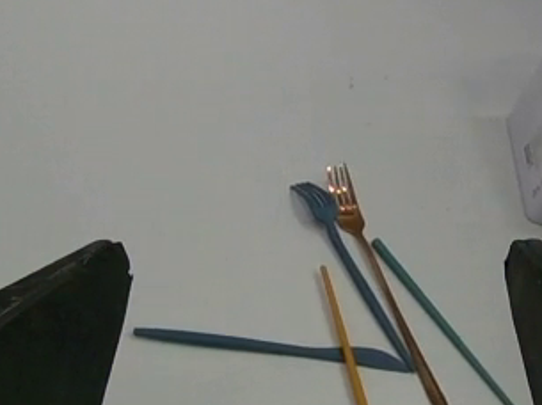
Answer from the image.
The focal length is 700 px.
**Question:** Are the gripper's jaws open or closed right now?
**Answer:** The gripper is open, with its two dark jaws wide apart.

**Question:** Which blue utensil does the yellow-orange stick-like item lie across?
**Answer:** Knife

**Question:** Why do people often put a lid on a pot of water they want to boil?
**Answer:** The lid traps heat, so the water boils faster.

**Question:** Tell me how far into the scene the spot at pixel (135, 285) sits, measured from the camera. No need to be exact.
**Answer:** 48 cm.

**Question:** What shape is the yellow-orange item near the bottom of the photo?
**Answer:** It is long, thin and straight, like a stick.

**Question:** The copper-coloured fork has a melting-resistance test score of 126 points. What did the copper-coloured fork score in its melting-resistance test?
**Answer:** 126 points

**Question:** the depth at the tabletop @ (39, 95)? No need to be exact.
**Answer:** 56 cm.

